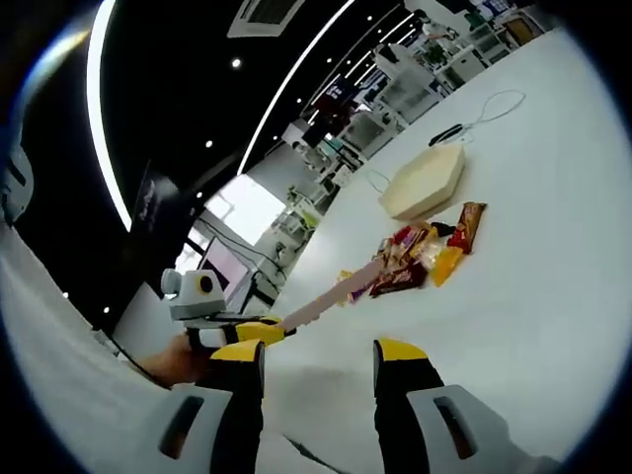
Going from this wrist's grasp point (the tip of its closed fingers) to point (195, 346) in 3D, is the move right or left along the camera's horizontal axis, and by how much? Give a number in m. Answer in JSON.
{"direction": "left", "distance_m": 0.156}

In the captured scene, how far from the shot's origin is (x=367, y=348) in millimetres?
236

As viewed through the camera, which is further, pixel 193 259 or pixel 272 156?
pixel 272 156

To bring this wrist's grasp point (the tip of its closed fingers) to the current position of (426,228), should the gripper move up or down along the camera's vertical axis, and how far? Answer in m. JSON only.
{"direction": "up", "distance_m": 0.077}

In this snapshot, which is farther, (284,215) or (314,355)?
(284,215)

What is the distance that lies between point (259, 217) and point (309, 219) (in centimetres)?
172.1

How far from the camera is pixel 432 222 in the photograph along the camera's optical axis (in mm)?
278

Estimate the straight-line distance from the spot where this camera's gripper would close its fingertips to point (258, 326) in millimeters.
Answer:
93

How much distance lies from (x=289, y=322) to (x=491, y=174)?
33.8cm

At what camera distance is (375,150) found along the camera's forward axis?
189.6 cm

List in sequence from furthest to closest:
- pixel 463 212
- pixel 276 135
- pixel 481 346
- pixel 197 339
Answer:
pixel 276 135, pixel 463 212, pixel 197 339, pixel 481 346

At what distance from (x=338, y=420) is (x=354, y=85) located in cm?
305.7

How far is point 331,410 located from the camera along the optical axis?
19.8cm

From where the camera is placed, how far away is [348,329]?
299 millimetres

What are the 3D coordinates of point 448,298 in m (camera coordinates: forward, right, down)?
(0.186, 0.137, 0.058)

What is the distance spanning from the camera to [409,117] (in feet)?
4.84

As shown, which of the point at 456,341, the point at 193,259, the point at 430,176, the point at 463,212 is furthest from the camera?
the point at 193,259

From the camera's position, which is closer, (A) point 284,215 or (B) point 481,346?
(B) point 481,346

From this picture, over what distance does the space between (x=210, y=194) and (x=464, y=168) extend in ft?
18.65

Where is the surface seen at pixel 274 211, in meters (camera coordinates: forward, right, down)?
(5.532, -1.242, -0.890)

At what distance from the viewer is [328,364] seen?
0.27 meters

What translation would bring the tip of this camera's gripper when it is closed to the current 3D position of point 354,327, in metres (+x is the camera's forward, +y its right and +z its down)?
(0.161, 0.039, 0.067)

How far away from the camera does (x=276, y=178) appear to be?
5.46m

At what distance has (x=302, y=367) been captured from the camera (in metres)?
0.32

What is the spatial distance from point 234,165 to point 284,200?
169.2 centimetres

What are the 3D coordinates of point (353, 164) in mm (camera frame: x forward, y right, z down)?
(3997, 676, -1633)

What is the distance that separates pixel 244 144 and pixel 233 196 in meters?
1.42
